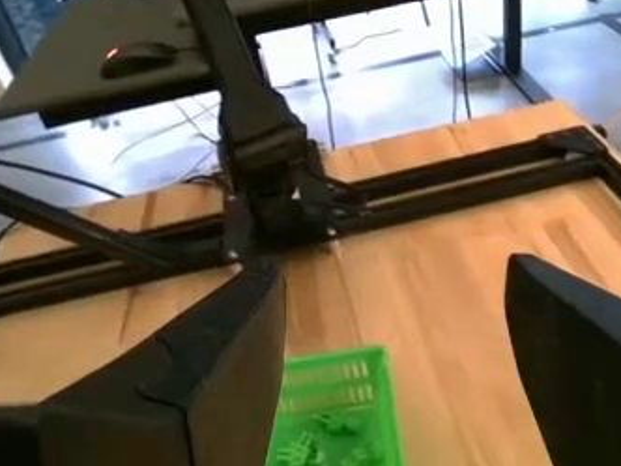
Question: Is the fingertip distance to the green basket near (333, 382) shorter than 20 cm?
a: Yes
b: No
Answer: b

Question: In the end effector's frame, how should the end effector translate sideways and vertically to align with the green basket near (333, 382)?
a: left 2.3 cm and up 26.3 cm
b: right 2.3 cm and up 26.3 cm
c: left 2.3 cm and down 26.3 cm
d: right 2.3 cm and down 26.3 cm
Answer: c

